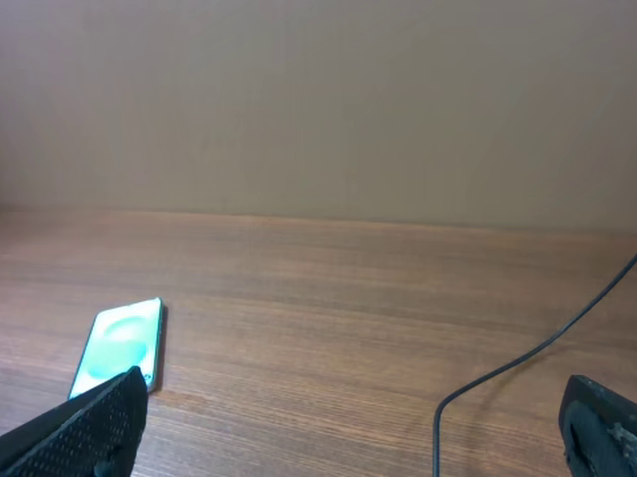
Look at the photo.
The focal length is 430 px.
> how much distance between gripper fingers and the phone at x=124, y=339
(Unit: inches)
15.4 inches.
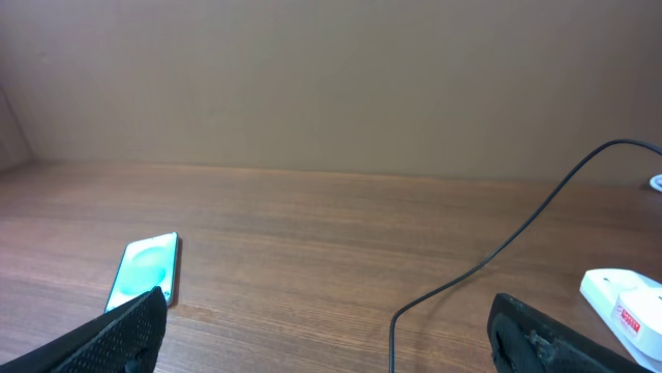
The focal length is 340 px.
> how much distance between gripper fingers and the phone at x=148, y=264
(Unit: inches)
15.5 inches.
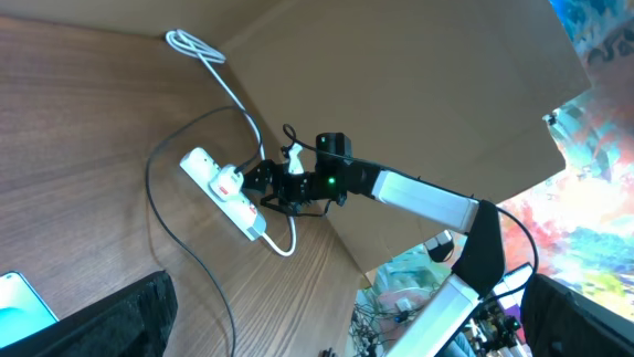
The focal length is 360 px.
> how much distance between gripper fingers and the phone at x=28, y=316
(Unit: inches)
15.6 inches.
